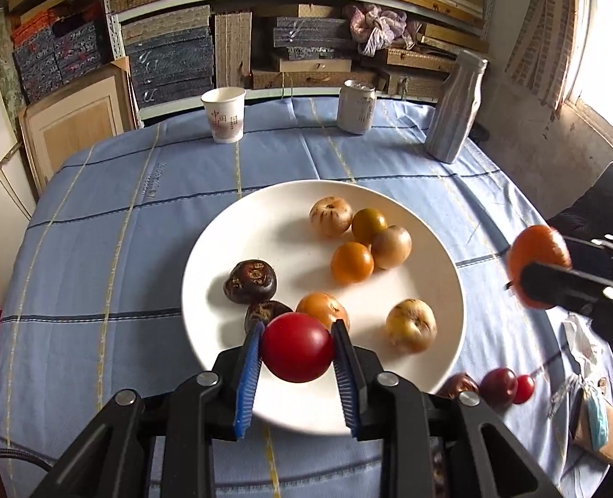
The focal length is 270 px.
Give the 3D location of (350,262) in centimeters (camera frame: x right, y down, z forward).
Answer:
(3.8, 1.1, 23.5)

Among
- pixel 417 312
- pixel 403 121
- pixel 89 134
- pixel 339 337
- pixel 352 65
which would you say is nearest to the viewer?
pixel 339 337

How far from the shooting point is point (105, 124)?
857 millimetres

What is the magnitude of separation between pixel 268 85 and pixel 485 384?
1321 millimetres

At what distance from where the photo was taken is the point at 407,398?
0.219ft

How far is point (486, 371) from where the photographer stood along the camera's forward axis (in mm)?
213

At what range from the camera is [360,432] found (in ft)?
0.208

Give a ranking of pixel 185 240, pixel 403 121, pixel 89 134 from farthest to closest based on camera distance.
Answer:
1. pixel 89 134
2. pixel 403 121
3. pixel 185 240

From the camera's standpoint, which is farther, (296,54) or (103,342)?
(296,54)

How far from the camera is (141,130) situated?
17.58 inches

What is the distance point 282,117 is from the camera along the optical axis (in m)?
0.482

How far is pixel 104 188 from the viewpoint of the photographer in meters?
0.344

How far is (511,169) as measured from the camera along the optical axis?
1228 mm

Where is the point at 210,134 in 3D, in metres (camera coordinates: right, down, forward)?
(-0.170, -0.208, 0.442)

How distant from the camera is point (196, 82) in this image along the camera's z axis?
1.015 m

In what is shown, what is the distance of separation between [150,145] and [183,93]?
33.85 inches

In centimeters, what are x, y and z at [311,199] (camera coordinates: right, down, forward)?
(0.5, -5.6, 30.7)

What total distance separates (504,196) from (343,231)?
1.133 feet

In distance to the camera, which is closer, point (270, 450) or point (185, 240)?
point (270, 450)

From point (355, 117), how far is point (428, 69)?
1123 mm

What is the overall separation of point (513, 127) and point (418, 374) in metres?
1.651

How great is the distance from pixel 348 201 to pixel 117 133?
115.0 cm

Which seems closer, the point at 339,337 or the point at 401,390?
the point at 401,390
